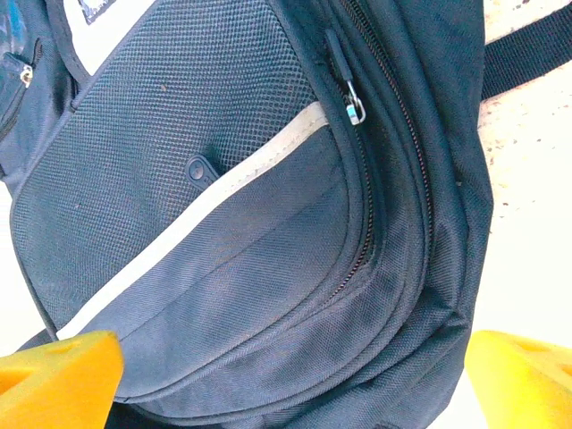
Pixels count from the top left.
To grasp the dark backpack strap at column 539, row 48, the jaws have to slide right.
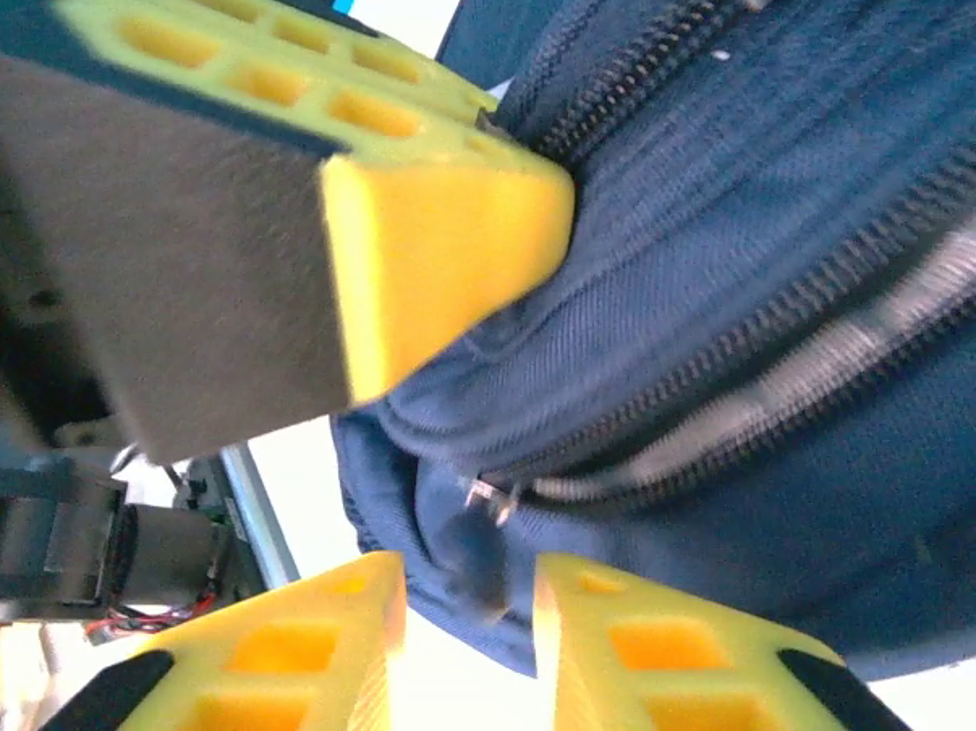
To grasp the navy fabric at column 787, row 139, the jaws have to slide right.
